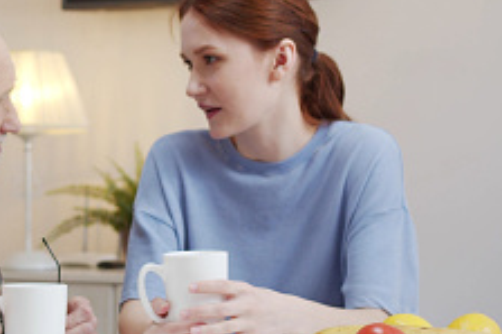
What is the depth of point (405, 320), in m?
1.410
